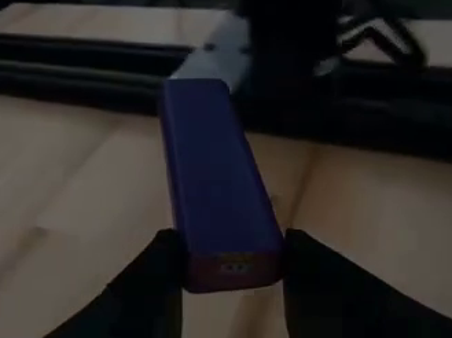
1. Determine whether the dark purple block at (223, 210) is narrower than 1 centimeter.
Nope.
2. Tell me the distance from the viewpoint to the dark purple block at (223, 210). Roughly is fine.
Approx. 11 centimeters.
